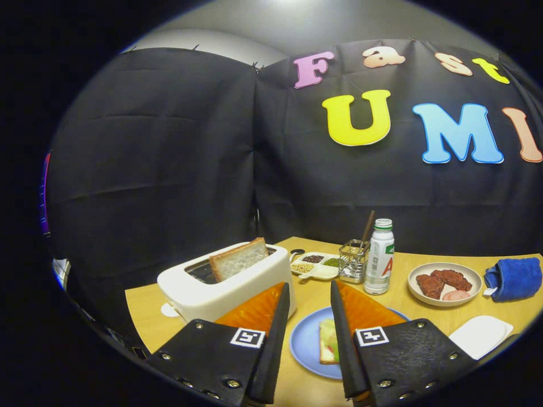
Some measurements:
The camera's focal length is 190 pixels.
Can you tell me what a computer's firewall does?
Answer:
A firewall monitors network traffic and blocks connections that its rules don't allow.
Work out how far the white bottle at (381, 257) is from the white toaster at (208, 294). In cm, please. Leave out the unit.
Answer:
32.7
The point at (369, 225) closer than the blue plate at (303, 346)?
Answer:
No.
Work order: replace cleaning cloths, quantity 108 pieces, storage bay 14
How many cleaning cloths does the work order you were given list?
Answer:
The work order lists 108 cleaning cloths.
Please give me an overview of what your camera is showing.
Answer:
Two gripper fingers with orange parts and square black-and-white markers reach over a table set with food and kitchen items. There is a toaster holding a slice of bread, a plate, a bottle, a bowl of browned food and a rolled blue cloth. Behind the table hangs a black curtain decorated with large colourful letters.
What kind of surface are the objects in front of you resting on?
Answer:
They are resting on a light wood-coloured table.
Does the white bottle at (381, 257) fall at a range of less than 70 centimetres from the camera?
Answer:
Yes.
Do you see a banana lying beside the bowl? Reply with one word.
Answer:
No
